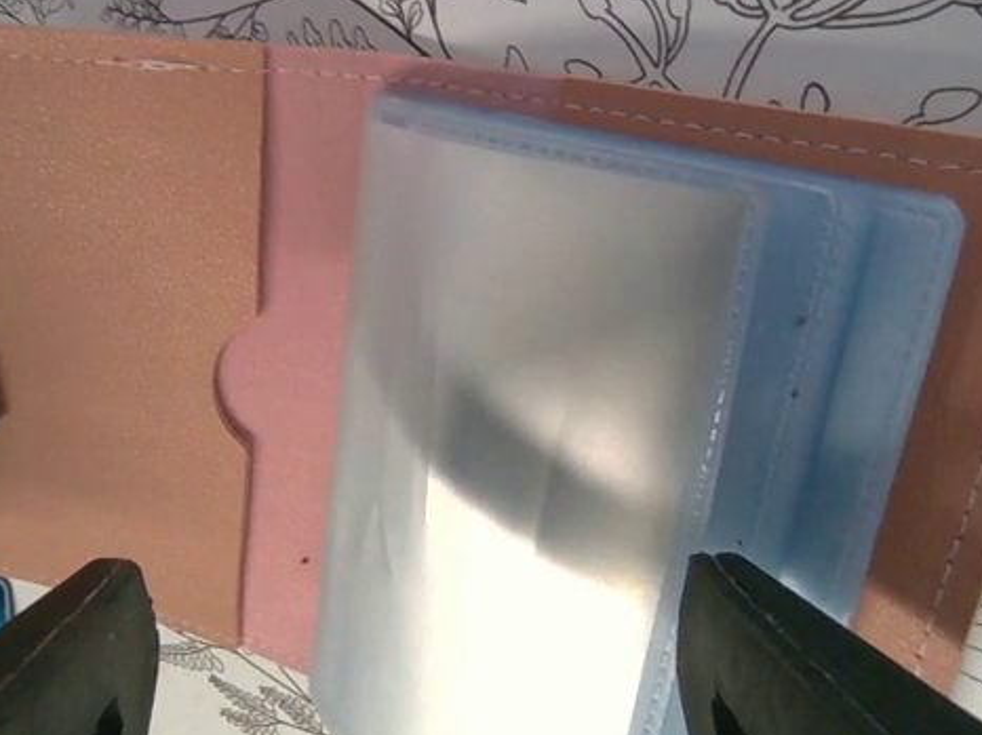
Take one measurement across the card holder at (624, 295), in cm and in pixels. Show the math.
Actual size ≈ 6.6 cm
Opposite edges: (343, 425), (874, 528)
Size in the image = √((874 - 343)² + (528 - 425)²) = 541 px
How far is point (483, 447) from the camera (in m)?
0.105
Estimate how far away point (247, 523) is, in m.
0.149
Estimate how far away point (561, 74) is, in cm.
11.6
